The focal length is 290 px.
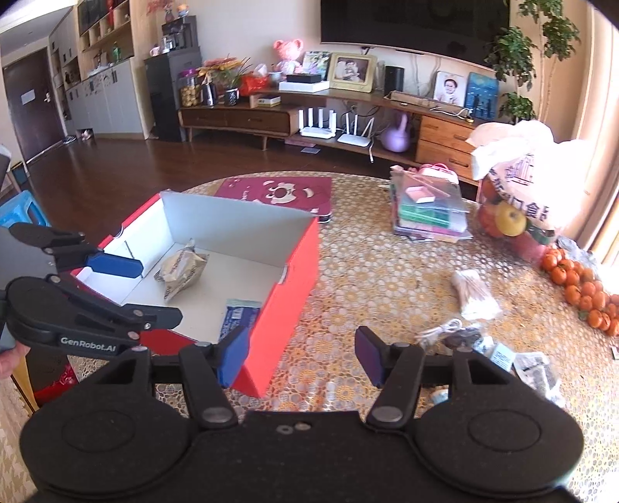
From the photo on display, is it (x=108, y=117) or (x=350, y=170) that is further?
(x=108, y=117)

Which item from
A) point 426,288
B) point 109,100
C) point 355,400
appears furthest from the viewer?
point 109,100

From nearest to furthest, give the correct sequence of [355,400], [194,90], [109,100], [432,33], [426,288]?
1. [355,400]
2. [426,288]
3. [432,33]
4. [194,90]
5. [109,100]

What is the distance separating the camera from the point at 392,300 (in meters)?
0.400

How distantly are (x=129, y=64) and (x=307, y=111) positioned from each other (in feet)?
6.803

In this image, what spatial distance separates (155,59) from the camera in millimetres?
1840

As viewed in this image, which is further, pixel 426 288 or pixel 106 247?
pixel 426 288

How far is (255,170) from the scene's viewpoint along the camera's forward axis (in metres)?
1.828

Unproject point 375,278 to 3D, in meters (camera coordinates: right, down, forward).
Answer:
(0.110, 0.021, 0.433)

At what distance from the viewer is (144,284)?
428 mm

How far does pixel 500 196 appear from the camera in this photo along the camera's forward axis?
435 mm

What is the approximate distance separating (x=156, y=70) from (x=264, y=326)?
2781 millimetres

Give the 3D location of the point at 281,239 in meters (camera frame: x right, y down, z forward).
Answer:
(-0.031, -0.035, 0.407)

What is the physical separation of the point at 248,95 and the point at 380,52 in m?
0.998

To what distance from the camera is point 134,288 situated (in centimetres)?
42.0

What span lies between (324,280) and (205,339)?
7.59 inches

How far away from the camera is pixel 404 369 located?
7.7cm

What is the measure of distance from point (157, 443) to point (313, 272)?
35.8 cm

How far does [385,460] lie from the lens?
44 mm

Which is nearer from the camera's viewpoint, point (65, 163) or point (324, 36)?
point (324, 36)

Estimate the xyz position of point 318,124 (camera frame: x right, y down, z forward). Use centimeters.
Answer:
(10.4, -98.1, 185.5)

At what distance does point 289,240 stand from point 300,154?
1.758 meters

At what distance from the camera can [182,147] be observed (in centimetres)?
228.2
